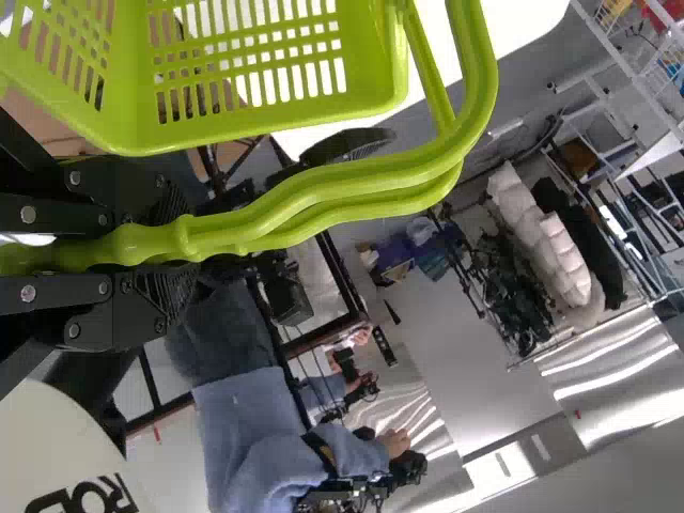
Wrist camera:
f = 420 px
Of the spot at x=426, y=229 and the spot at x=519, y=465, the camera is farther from the spot at x=426, y=229.
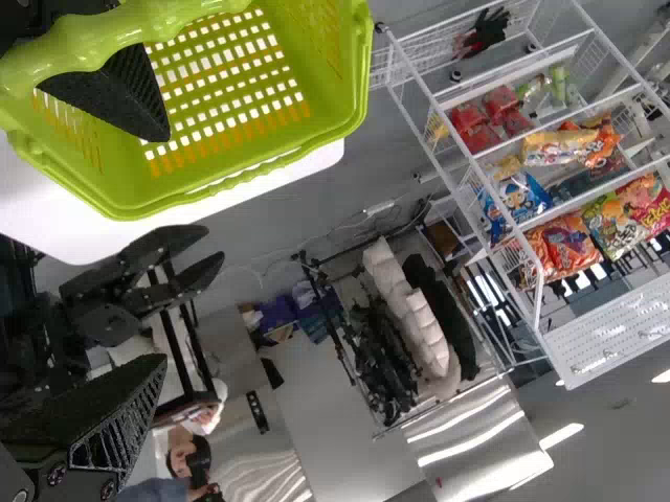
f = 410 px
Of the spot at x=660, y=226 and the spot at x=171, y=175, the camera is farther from the spot at x=660, y=226.
